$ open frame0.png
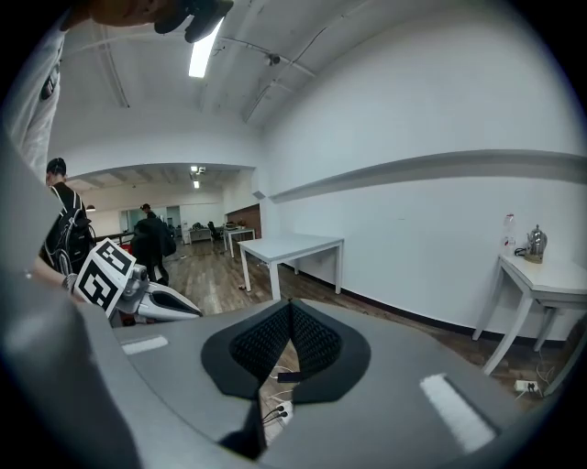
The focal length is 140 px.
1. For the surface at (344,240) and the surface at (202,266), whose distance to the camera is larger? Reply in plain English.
The surface at (202,266) is further.
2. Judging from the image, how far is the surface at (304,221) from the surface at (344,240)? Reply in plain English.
~0.76 m
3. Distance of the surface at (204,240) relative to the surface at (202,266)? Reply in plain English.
3.53 m or so.
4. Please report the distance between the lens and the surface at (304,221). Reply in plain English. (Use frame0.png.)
Maybe 2.20 m.
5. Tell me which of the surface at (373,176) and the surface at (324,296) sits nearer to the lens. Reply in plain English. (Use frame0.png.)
It looks like the surface at (373,176) is nearer.
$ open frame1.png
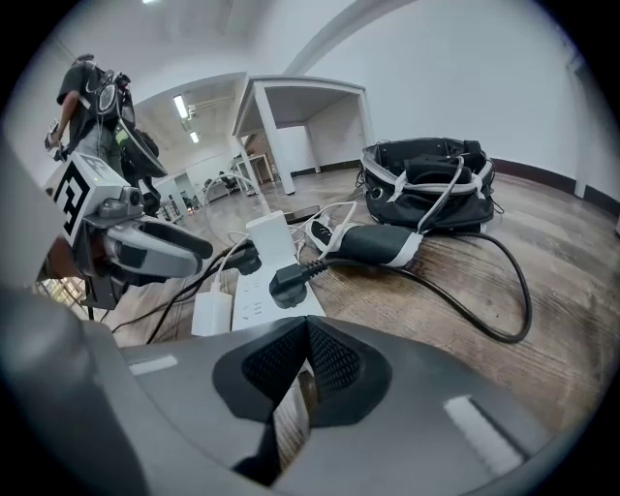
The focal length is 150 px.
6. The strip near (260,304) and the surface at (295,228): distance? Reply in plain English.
I get 0.24 m.
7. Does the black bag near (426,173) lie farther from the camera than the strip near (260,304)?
Yes.
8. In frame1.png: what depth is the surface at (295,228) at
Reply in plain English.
About 0.36 m from the camera.
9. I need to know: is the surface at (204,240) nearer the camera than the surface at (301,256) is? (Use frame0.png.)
No.
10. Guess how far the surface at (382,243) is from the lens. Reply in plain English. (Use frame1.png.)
Approximately 0.13 m.
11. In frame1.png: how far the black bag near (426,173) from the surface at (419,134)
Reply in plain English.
About 1.16 m, straight-line.
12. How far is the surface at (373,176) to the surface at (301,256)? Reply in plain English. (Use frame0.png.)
1.08 m or so.
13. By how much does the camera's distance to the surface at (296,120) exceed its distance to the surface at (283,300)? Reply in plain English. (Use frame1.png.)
About 1.38 m further away.
